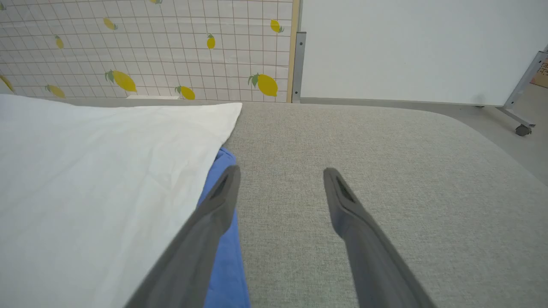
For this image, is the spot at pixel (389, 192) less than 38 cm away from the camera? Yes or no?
Yes.
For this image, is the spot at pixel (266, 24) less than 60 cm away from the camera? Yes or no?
No.
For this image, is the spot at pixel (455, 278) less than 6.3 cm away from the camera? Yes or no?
No.
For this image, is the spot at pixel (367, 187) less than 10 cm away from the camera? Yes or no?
No.
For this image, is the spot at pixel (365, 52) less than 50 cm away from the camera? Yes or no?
No.
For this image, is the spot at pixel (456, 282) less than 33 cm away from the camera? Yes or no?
Yes.
